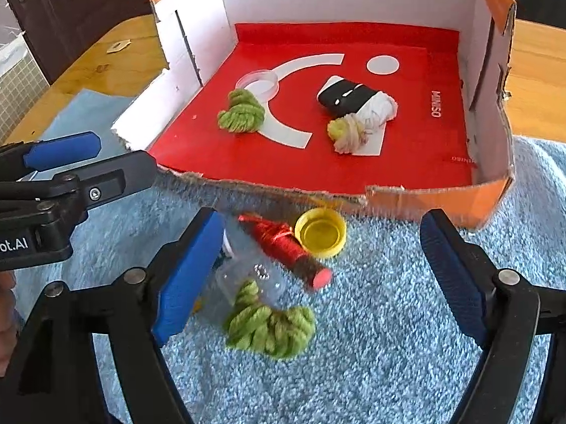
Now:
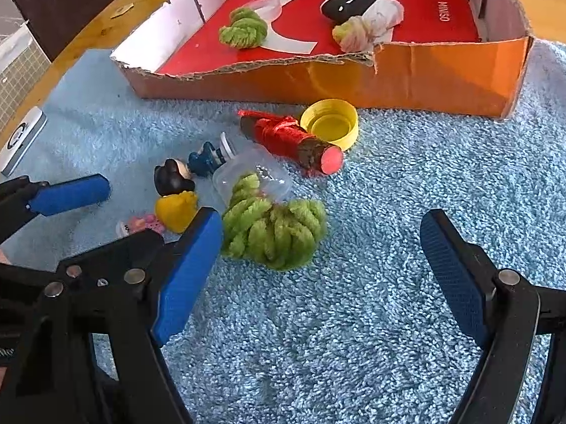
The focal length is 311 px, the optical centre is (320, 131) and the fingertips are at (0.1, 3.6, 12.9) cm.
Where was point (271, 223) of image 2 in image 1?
[272, 326]
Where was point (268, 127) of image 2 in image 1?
[266, 234]
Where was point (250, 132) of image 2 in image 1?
[249, 231]
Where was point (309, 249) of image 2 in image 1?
[303, 346]
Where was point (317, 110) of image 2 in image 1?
[310, 216]
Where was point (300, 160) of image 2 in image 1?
[294, 272]
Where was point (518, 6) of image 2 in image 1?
[507, 131]
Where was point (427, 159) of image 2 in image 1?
[404, 269]
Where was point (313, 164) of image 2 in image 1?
[306, 281]
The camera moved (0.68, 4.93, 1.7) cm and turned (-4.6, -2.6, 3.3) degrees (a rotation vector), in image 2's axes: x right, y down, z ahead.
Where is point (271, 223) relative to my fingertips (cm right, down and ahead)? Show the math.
In image 1: (272, 326)
Lens distortion: too large to triangulate
Depth by eye: about 11.8 cm
Right of the camera = (x - centre x) * depth / focal length = (271 - 320) * 11.8 / 311 = -1.9 cm
Down from the camera = (y - centre y) * depth / focal length = (223 - 131) * 11.8 / 311 = 3.5 cm
Offset = (right, down, depth) - fingertips = (-1.9, 3.5, 11.8) - (0.1, 3.6, 12.9) = (-2.0, -0.1, -1.1) cm
Between the fingers? maybe
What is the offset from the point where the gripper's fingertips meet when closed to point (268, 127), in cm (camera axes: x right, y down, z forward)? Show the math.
In image 1: (266, 234)
Lens distortion: too large to triangulate
Depth by eye: about 15.8 cm
Right of the camera = (x - centre x) * depth / focal length = (268 - 320) * 15.8 / 311 = -2.6 cm
Down from the camera = (y - centre y) * depth / focal length = (127 - 131) * 15.8 / 311 = -0.2 cm
Offset = (right, down, depth) - fingertips = (-2.6, -0.2, 15.8) - (0.1, 3.6, 12.9) = (-2.7, -3.8, 2.9) cm
Between the fingers? no
